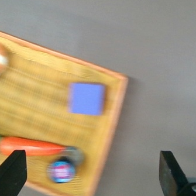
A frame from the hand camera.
Input: Relative to where the hand is now, is the carrot at [29, 145] left or right?
Output: In this image, the carrot at [29, 145] sits on the gripper's left.
Input: Relative to where the hand is now, is the yellow-orange woven tray at [114, 111] left or right?
Output: In this image, the yellow-orange woven tray at [114, 111] sits on the gripper's right.
Input: In the direction the gripper is pointing, how far off is the yellow-orange woven tray at [114, 111]? Give it in mm. A rough figure will do.
Output: To be level with the yellow-orange woven tray at [114, 111], the gripper must still advance 278 mm.
Input: The carrot at [29, 145]: still ahead of the fingertips after they advance 660 mm in the direction they face?
Output: No.
